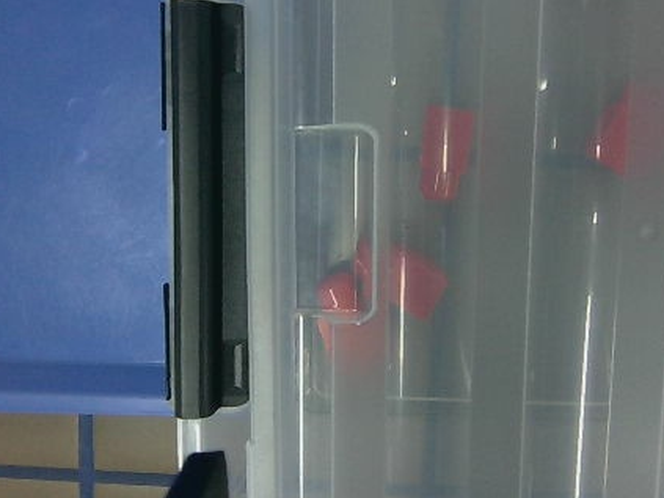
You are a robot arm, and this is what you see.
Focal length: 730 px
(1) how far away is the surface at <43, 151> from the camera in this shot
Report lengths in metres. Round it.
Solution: It's 0.49 m away.
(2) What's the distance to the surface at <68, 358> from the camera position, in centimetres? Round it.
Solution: Maybe 52 cm.
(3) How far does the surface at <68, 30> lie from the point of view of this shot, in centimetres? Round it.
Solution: Depth: 47 cm.
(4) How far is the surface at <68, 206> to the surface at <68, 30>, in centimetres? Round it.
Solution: approx 11 cm
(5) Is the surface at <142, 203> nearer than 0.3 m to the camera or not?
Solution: No.
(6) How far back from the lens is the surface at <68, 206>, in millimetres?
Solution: Depth: 494 mm.
